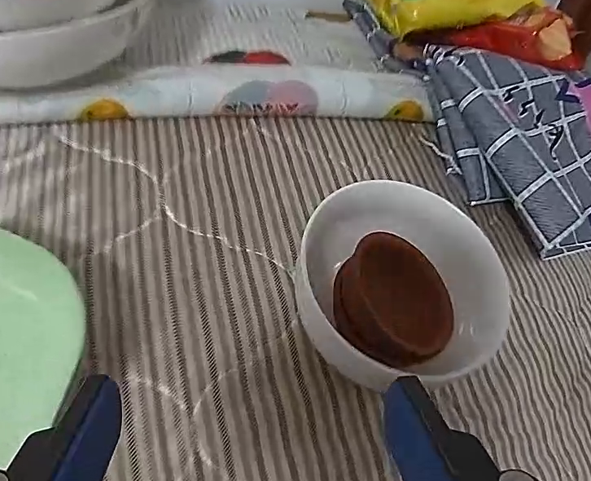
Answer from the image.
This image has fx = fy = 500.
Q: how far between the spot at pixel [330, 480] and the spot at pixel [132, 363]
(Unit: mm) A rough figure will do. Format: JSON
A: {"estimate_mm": 121}
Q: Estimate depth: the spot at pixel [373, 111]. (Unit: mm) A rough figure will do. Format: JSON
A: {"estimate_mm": 401}
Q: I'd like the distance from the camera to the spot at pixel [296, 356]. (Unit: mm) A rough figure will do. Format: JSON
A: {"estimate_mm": 275}
